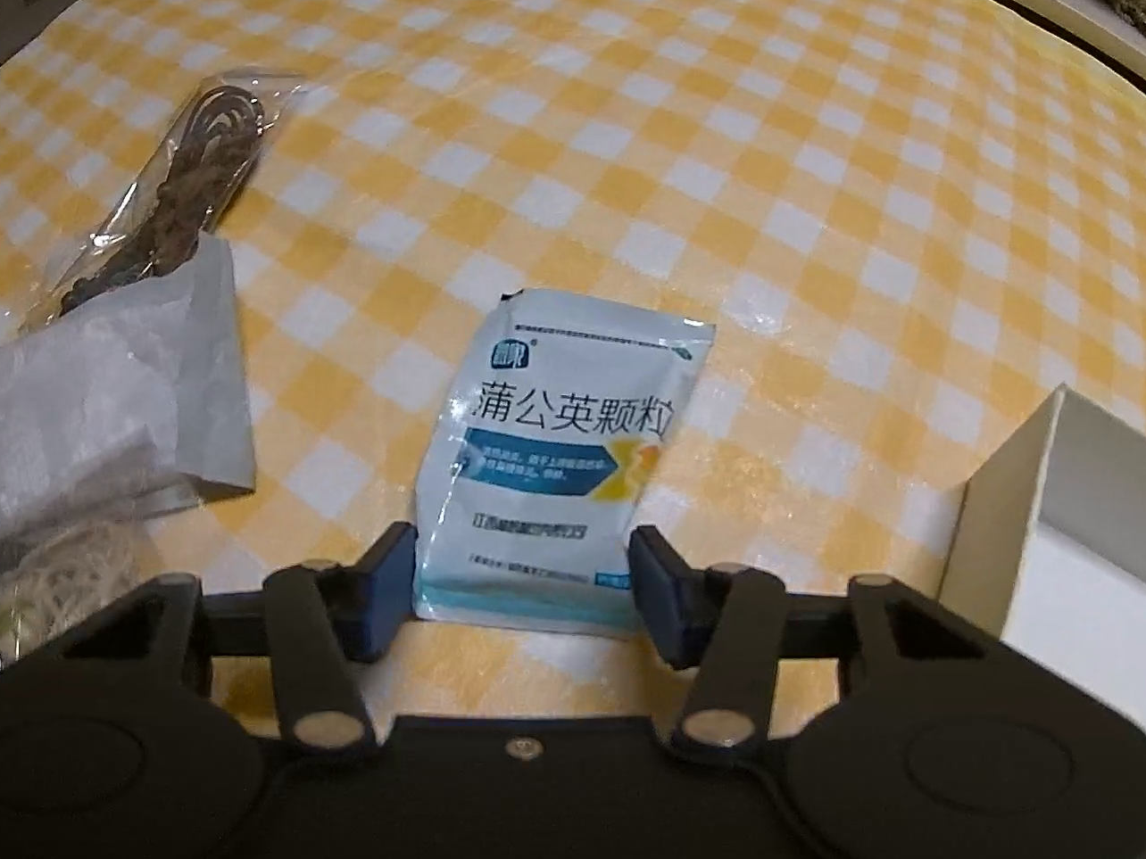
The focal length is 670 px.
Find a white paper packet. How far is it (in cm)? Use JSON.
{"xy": [567, 401], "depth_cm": 17.3}
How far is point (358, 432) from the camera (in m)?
0.183
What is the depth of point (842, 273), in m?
0.209
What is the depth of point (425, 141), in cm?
24.1
